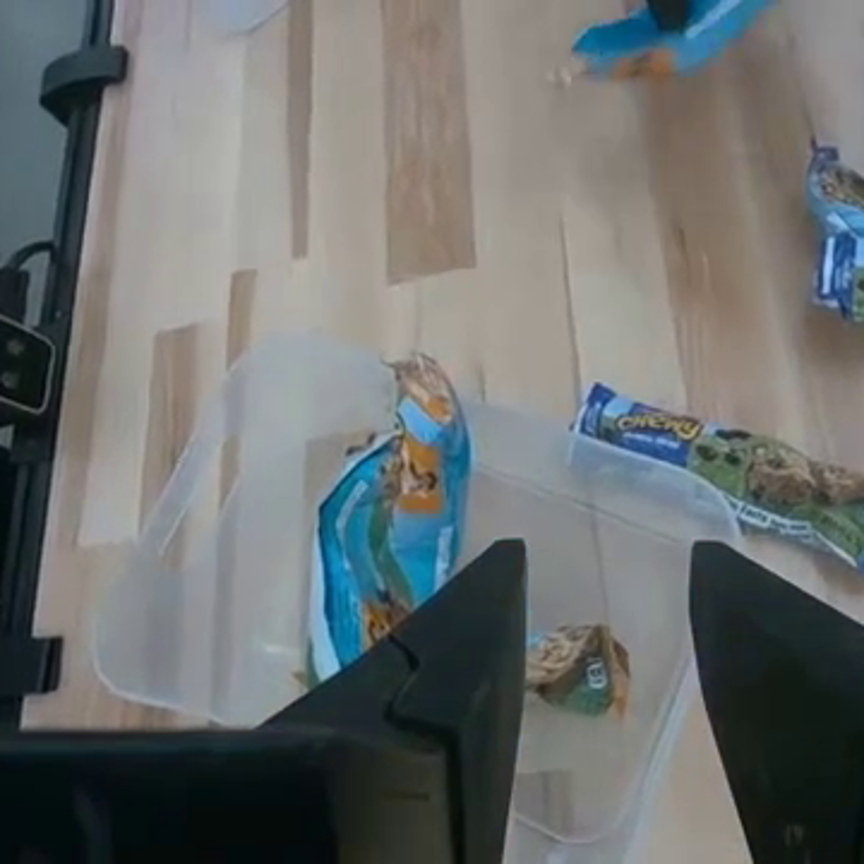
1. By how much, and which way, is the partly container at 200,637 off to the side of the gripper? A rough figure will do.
left 161 mm
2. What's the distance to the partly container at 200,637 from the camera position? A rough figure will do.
348 mm
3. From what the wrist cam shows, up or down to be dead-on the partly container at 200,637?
down
